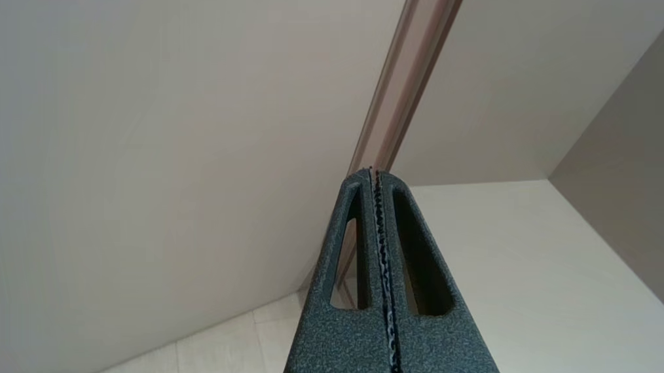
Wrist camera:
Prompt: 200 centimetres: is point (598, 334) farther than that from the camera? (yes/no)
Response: No

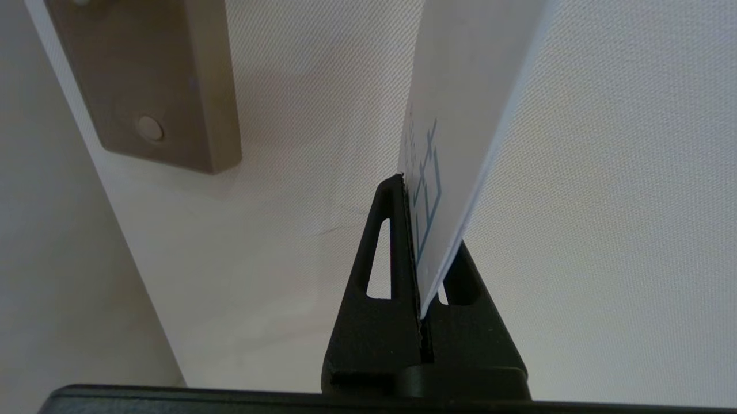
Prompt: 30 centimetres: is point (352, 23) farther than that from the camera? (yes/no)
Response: No

